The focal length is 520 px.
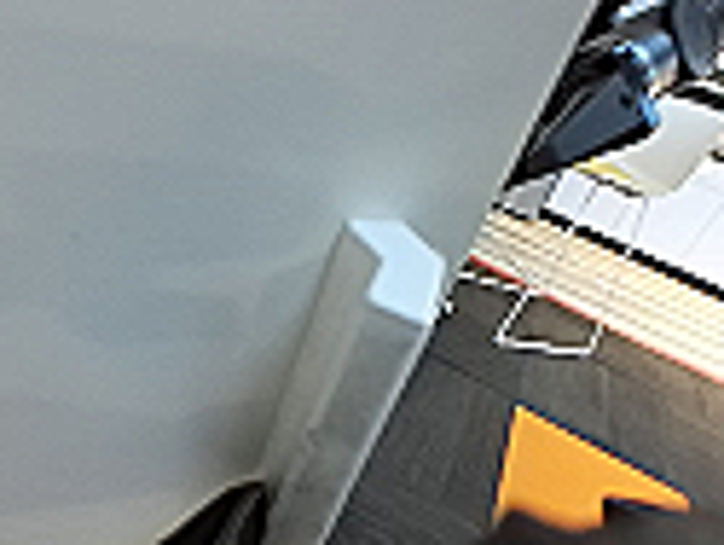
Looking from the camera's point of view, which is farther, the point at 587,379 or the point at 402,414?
the point at 587,379

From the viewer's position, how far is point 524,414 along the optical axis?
1.89m

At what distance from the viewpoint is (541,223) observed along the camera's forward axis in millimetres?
3709

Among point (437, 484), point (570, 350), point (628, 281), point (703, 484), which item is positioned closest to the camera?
point (437, 484)

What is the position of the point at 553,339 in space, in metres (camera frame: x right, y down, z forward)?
(0.874, 0.307, 2.424)

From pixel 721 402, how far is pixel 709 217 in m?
1.42

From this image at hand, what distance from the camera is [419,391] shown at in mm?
1805

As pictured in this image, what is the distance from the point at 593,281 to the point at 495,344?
123.7 centimetres

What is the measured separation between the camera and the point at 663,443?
2023 mm

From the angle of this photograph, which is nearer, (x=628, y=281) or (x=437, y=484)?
(x=437, y=484)

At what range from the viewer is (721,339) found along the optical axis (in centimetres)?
298.7

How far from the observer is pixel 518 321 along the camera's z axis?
8.023 feet

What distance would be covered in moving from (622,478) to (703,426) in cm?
71.9

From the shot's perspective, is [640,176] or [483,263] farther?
[483,263]

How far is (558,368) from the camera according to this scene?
2.23 m

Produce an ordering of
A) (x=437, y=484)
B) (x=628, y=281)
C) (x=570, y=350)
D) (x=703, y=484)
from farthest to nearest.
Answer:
(x=628, y=281) → (x=570, y=350) → (x=703, y=484) → (x=437, y=484)

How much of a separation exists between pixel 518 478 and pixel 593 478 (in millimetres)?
300

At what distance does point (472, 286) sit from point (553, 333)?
428mm

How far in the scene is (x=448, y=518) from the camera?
4.618 feet

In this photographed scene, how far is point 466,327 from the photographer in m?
2.26

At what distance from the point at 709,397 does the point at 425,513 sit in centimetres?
177.4

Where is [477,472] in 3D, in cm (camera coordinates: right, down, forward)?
(35.1, 60.9, 158.3)

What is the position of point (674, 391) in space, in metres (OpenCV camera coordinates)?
(1.409, 0.538, 2.397)
